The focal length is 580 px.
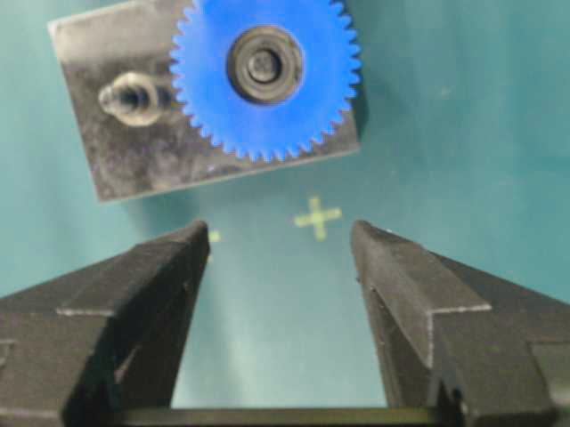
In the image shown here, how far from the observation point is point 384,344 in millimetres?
126

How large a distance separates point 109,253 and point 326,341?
141 millimetres

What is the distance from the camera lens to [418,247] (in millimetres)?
126

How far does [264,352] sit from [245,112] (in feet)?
0.521

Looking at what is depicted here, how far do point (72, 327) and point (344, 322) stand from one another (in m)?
0.272

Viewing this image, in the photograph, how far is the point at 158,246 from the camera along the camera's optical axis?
4.95 inches

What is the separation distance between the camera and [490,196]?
0.320 meters

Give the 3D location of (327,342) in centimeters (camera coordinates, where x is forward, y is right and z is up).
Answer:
(34.7, 2.7, -7.2)

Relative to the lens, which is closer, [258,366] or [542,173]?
[542,173]

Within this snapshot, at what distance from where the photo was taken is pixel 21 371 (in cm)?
7.8

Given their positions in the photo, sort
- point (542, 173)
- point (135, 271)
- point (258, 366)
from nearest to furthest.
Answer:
point (135, 271)
point (542, 173)
point (258, 366)

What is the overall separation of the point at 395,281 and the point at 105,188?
0.243 meters

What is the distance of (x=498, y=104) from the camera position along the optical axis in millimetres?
309

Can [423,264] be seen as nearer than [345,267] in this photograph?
Yes

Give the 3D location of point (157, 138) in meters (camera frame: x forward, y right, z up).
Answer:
(0.311, -0.067, 0.045)

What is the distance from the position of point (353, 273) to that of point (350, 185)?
52 millimetres

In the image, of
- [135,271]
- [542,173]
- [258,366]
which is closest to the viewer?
[135,271]

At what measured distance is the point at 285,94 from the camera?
257 millimetres

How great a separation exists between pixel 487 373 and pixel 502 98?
0.262 m

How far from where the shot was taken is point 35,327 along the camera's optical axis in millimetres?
83

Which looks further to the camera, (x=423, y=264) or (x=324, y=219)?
(x=324, y=219)

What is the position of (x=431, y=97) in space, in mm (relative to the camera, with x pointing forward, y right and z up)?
(312, 81, 67)

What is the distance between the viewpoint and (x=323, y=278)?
0.340 m
